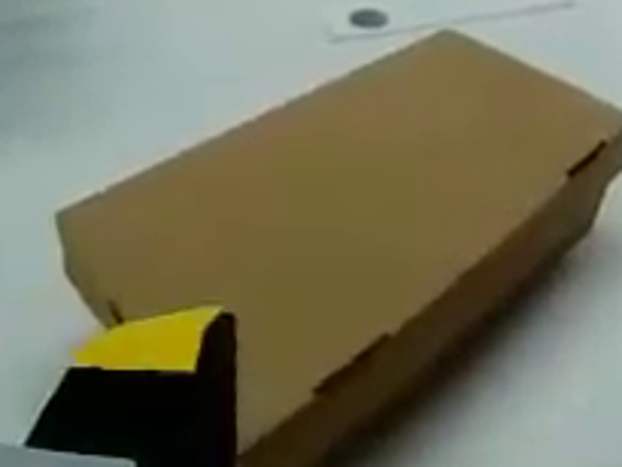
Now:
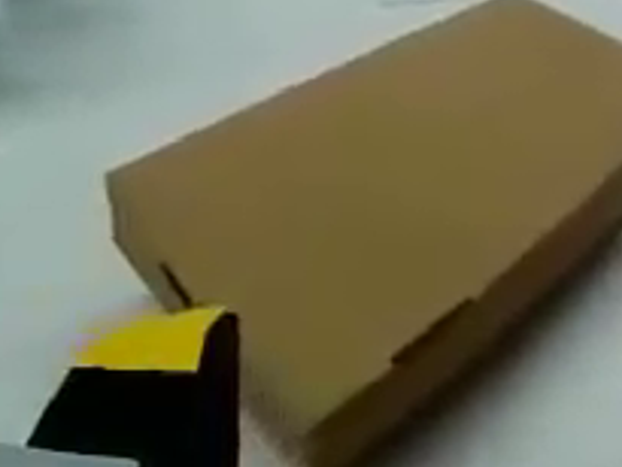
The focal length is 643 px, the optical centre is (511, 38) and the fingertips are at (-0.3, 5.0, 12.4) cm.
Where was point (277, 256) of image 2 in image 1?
[220, 288]
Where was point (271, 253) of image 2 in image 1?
[215, 285]
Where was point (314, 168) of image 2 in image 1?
[250, 207]
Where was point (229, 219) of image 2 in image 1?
[175, 256]
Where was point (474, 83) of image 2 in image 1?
[407, 121]
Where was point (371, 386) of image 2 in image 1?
[295, 416]
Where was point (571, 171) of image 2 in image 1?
[497, 207]
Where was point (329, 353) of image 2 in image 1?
[258, 383]
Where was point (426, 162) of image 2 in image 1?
[356, 200]
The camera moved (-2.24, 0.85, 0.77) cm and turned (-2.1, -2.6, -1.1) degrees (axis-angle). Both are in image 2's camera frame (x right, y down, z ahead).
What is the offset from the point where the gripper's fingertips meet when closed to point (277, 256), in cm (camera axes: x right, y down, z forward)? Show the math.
Match in image 1: (220, 288)
Lens distortion: too large to triangulate
Estimated depth ≈ 22.9 cm
Right of the camera ≈ -9.1 cm
Down from the camera ≈ 8.5 cm
Offset = (right, down, depth) - fingertips = (-9.1, 8.5, 22.9) - (-0.3, 5.0, 12.4) = (-8.8, 3.5, 10.5) cm
Between the fingers? no
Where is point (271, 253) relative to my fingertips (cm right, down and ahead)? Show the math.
Match in image 1: (215, 285)
Lens distortion: too large to triangulate
Estimated depth ≈ 23.0 cm
Right of the camera ≈ -9.4 cm
Down from the camera ≈ 8.4 cm
Offset = (right, down, depth) - fingertips = (-9.4, 8.4, 23.0) - (-0.3, 5.0, 12.4) = (-9.1, 3.4, 10.6) cm
Between the fingers? no
